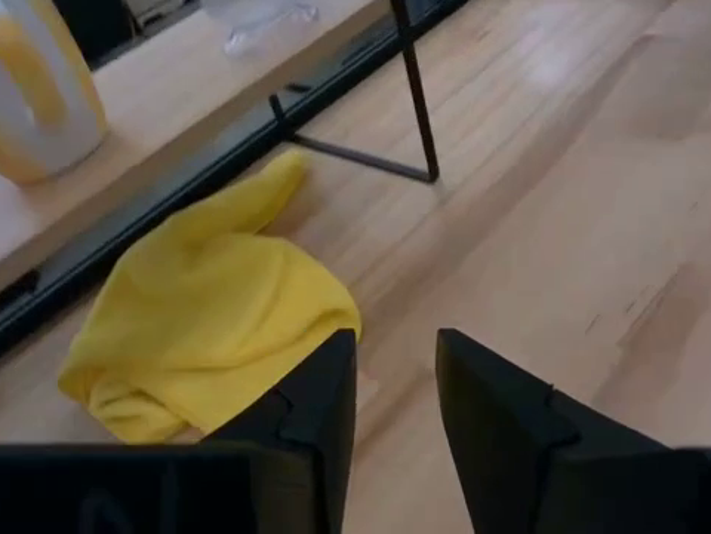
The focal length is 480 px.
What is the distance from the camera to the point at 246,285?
1.061 feet

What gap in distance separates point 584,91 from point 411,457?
34.9 cm

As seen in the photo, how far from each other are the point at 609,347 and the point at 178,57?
32.1 centimetres

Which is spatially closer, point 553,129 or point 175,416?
point 175,416

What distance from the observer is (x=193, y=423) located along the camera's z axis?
0.908ft

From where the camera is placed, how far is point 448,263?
321mm

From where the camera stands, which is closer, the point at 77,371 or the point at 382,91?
the point at 77,371

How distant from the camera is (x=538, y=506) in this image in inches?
2.35

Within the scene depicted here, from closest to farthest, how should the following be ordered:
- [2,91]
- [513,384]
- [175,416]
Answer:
[513,384], [2,91], [175,416]

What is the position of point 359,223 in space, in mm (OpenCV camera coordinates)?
(3, -34, 376)

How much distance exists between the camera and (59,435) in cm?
31.1

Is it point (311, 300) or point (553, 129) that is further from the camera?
point (553, 129)

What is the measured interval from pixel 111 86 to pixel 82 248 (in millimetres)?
188

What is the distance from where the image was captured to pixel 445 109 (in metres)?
0.459

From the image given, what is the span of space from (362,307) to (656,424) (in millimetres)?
172

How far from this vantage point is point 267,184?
0.407 meters

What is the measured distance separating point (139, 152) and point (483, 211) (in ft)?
0.745

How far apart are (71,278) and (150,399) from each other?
0.632 feet

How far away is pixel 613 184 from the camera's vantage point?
32.8cm

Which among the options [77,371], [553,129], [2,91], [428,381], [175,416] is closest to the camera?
[2,91]

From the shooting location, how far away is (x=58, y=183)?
23.8cm

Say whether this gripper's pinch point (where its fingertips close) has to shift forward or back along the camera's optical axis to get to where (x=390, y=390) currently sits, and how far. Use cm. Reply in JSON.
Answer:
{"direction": "forward", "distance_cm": 15.7}

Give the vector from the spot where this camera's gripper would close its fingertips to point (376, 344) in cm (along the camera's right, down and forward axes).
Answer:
(0.3, 2.7, 18.2)

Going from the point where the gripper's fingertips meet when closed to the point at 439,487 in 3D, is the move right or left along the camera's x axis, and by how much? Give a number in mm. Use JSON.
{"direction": "right", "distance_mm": 29}

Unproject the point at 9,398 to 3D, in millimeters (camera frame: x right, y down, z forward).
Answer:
(-255, 97, 350)

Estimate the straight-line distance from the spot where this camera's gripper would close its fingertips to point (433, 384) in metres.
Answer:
0.161

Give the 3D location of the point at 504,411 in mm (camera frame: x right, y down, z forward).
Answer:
(21, 21, 68)
